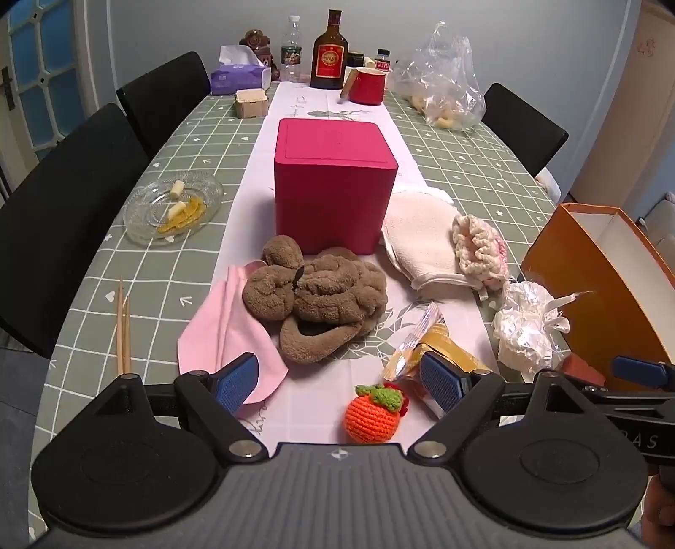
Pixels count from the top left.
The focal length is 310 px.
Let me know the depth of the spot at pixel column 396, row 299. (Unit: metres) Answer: About 0.334 metres.
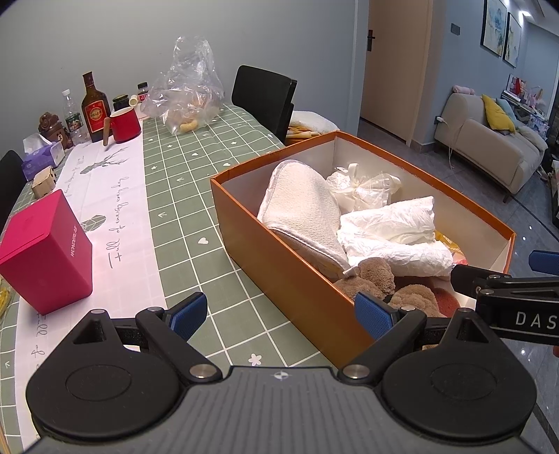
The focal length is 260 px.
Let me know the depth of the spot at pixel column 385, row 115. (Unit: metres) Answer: About 2.379 metres.
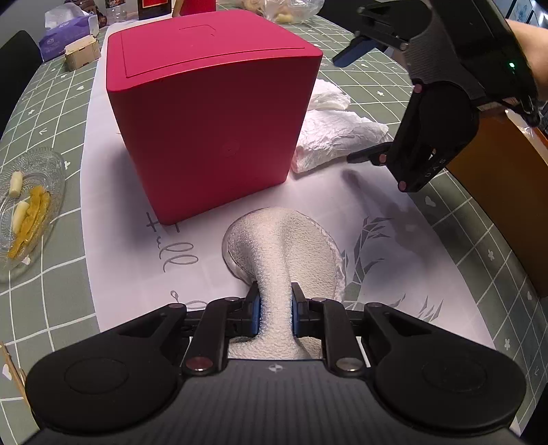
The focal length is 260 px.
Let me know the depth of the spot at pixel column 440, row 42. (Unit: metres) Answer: About 0.110 metres.
